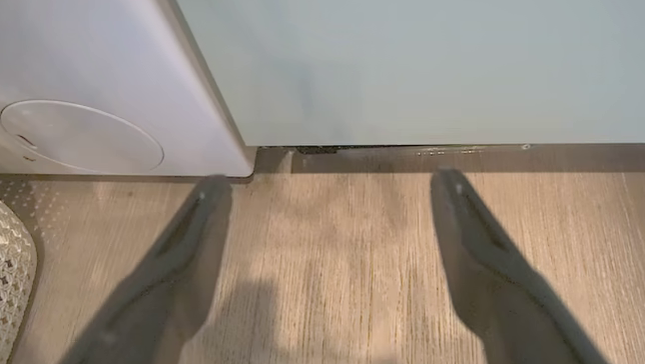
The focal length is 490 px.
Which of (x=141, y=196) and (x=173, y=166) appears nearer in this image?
(x=173, y=166)

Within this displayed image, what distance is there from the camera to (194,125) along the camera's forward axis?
32.2 cm

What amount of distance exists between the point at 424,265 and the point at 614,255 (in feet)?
0.47

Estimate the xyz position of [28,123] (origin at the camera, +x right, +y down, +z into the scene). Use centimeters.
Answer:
(-20.2, -4.0, 33.1)

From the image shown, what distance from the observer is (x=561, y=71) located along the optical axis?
24.8cm

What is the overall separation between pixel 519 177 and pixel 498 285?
0.35 meters

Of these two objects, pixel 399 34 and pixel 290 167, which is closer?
pixel 399 34

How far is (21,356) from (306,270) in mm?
229

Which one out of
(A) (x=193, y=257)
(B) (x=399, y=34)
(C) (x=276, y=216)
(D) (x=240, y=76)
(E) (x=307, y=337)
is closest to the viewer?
(A) (x=193, y=257)

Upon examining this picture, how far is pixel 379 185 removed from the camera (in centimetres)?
41.0

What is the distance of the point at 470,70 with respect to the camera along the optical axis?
25.0 centimetres

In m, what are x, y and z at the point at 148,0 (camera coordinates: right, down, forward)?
(-0.081, -0.083, 0.217)

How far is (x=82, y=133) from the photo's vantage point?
13.41 inches

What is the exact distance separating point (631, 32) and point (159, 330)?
9.47 inches

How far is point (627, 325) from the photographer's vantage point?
1.146ft

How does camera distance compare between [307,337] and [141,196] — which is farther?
[141,196]

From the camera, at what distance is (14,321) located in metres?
0.38

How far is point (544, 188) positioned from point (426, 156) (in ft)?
0.32

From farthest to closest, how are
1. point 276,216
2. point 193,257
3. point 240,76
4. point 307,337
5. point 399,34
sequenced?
point 276,216 > point 307,337 > point 240,76 > point 399,34 > point 193,257

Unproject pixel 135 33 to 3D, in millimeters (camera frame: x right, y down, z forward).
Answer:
(-94, -74, 238)

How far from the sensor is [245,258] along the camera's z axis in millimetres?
399

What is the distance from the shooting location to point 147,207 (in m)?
0.43
